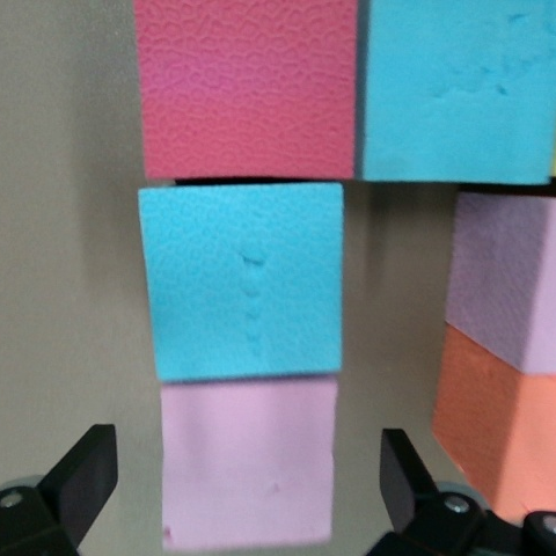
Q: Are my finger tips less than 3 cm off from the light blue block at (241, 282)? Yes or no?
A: no
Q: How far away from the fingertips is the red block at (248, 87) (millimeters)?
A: 123 mm
